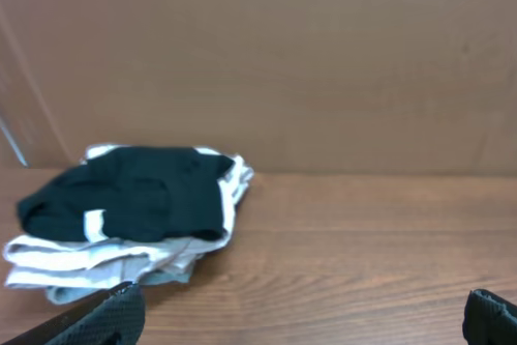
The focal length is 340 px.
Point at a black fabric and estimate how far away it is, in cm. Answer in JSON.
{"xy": [153, 185], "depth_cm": 41.0}
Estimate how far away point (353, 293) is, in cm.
44.6
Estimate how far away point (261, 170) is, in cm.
67.0
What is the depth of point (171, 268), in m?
0.404
